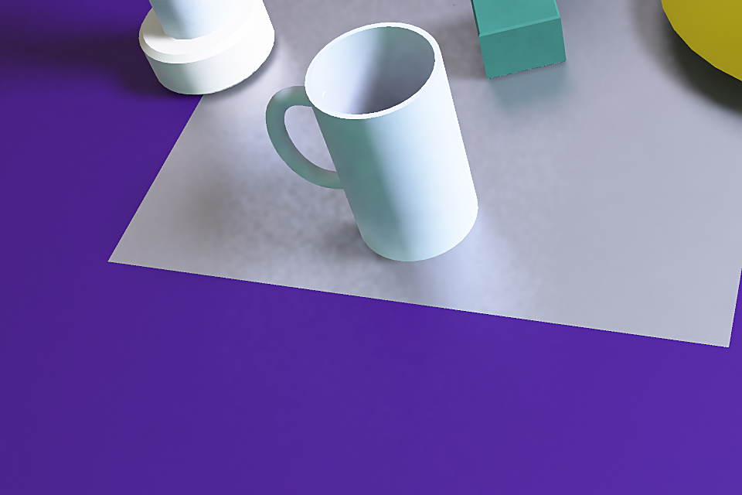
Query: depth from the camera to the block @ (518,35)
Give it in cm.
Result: 62.5 centimeters
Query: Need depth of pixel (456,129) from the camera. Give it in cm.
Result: 53.8 centimeters
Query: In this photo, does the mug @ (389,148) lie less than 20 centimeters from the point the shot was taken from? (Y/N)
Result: N
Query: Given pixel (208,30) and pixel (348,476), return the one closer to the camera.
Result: pixel (348,476)
